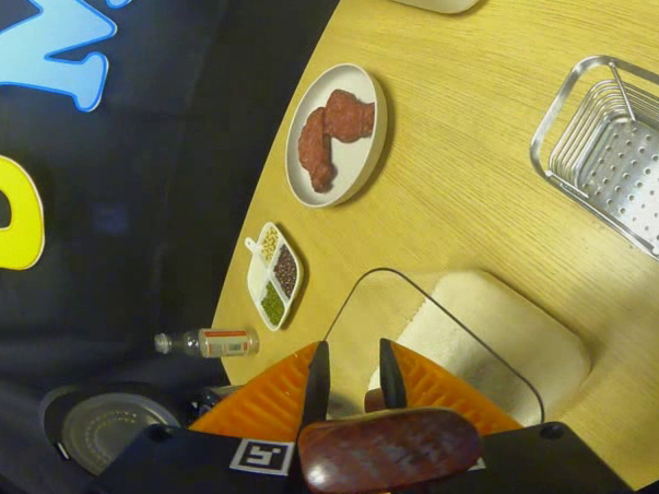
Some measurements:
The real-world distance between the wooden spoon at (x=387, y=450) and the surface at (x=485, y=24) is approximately 37.5 cm.
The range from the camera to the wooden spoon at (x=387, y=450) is 6.0 cm.
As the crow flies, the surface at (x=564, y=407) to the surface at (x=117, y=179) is 76.2 cm.
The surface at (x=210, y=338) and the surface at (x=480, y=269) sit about 49.8 cm from each other.
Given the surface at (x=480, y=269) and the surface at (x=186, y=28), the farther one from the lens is the surface at (x=186, y=28).
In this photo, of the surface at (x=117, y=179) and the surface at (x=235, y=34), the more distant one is the surface at (x=117, y=179).
